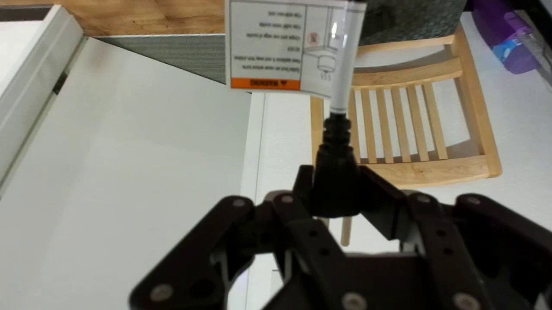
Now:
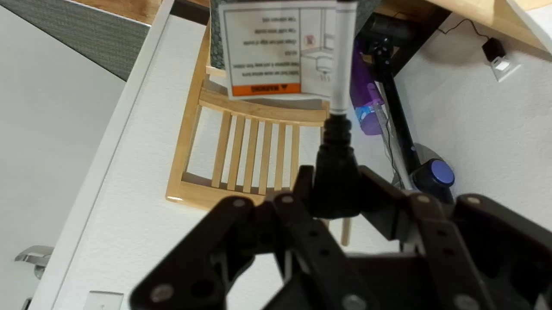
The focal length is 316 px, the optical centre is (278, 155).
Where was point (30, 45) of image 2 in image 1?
[171, 82]
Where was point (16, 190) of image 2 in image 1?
[189, 199]
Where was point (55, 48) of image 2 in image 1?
[188, 79]
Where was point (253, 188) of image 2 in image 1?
[395, 158]
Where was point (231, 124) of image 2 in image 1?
[356, 100]
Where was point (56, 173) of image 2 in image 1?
[213, 181]
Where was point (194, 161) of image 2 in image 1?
hidden
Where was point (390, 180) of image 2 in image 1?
moved
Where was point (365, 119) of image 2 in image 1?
[510, 56]
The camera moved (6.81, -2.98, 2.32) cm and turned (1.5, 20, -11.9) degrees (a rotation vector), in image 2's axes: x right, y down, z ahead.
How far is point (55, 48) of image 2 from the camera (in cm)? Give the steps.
Same point in image 1: (188, 79)
Lens distortion: small
With the camera's turn undone = (188, 79) rotated by (-1.5, -20, 11.9) degrees = (73, 43)
Parallax in x = 73 − 55 = 18 px
Pixels from centre = 73 − 278 = -205 px
Depth = (focal length × move right − pixels from centre × move ahead) ÷ parallax = (316 × 6.81 − (-205) × 2.32) ÷ 18 = (2151.96 − (-475.6)) ÷ 18 = 2627.56 ÷ 18 = 146.0 cm
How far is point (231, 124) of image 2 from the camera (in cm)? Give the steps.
Same point in image 1: (356, 100)
Lens distortion: small
With the camera's turn undone = (356, 100) rotated by (-1.5, -20, 11.9) degrees = (253, 115)
Parallax in x = 253 − 231 = 22 px
Pixels from centre = 253 − 278 = -25 px
Depth = (focal length × move right − pixels from centre × move ahead) ÷ parallax = (316 × 6.81 − (-25) × 2.32) ÷ 22 = (2151.96 − (-58)) ÷ 22 = 2209.96 ÷ 22 = 100.5 cm
